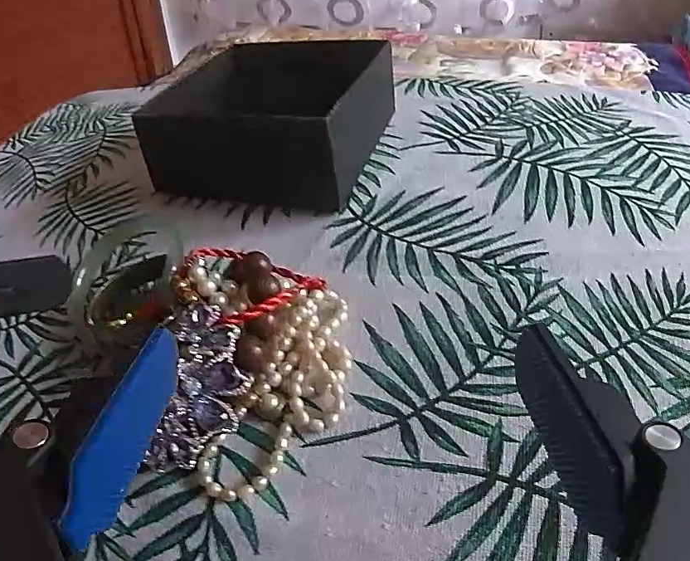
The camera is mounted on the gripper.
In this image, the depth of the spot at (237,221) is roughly 27.8 centimetres.
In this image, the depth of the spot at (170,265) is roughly 21.6 centimetres.
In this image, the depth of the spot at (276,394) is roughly 18.5 centimetres.
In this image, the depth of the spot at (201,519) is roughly 15.5 centimetres.
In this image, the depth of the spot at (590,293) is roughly 20.8 centimetres.
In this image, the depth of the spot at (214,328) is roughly 17.7 centimetres.
